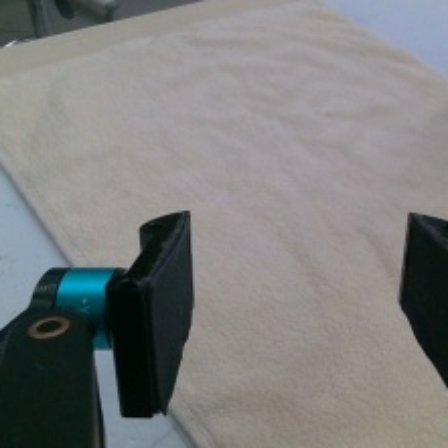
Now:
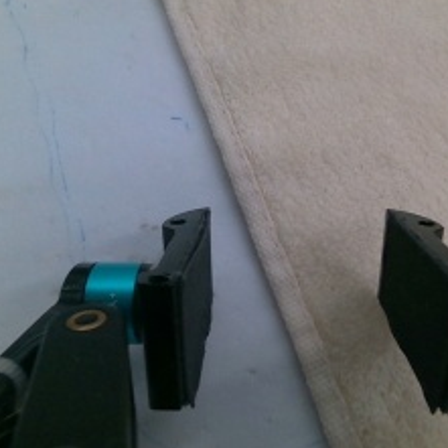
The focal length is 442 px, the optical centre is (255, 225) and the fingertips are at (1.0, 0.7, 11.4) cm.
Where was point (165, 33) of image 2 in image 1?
out of view
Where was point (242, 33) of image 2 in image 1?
[38, 153]
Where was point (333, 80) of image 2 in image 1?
[94, 162]
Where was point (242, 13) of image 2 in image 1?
[36, 143]
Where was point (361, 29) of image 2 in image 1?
[109, 134]
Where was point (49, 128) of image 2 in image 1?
out of view
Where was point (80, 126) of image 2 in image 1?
out of view
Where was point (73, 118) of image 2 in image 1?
out of view
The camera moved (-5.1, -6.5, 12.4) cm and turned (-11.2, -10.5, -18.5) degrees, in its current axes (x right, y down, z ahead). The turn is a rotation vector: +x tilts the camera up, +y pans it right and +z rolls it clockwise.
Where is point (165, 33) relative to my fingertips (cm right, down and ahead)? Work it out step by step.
Same point in image 1: out of view, so can't triangulate
Depth by eye ≈ 14.4 cm
Right of the camera = (x − centre x) × depth / focal length = (165 − 255) × 14.4 / 442 = -2.9 cm
Down from the camera = (y − centre y) × depth / focal length = (33 − 225) × 14.4 / 442 = -6.3 cm
Offset = (right, down, depth) − fingertips = (-2.9, -6.3, 14.4) − (1.0, 0.7, 11.4) = (-3.9, -7.0, 3.0) cm
Between the fingers? no
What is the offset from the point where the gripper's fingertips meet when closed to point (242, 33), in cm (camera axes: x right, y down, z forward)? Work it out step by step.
Same point in image 1: (38, 153)
Lens distortion: small
Corrected for the turn = (38, 153) rotated by (11.2, 10.5, 18.5) degrees = (167, 15)
Shift in x = 167 − 242 = -75 px
Pixels from centre = 167 − 255 = -88 px
Depth = (focal length × move right − pixels from centre × move ahead) / shift = (442 × (-5.1) − (-88) × 12.4) / (-75) = (-2254.2 − (-1091.2)) / (-75) = -1163 / (-75) = 15.5 cm
Right of the camera = (x − centre x) × depth / focal length = (242 − 255) × 15.5 / 442 = -0.5 cm
Down from the camera = (y − centre y) × depth / focal length = (33 − 225) × 15.5 / 442 = -6.7 cm
Offset = (right, down, depth) − fingertips = (-0.5, -6.7, 15.5) − (1.0, 0.7, 11.4) = (-1.5, -7.4, 4.1) cm
Between the fingers? no
